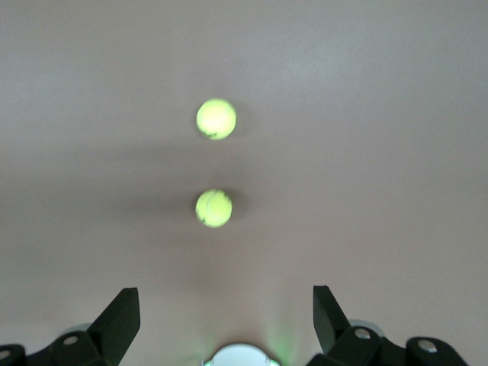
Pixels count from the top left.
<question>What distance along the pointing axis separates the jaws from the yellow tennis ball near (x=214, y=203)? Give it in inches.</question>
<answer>Close to 15 inches.</answer>
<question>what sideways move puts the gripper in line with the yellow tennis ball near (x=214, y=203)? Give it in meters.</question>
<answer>Maybe 0.04 meters to the left.</answer>
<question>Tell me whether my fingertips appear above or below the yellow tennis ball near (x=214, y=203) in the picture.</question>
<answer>In the picture, the fingertips are below the yellow tennis ball near (x=214, y=203).</answer>
